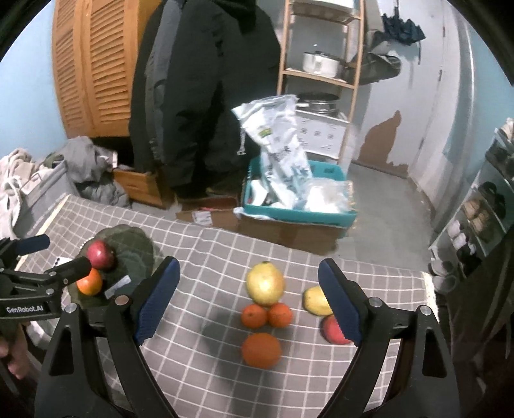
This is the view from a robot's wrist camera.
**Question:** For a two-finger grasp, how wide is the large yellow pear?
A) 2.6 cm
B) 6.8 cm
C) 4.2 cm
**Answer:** B

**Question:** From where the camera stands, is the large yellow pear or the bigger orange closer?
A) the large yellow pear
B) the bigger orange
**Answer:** B

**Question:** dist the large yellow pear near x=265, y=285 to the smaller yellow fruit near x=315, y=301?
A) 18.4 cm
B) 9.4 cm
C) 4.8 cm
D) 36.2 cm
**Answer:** B

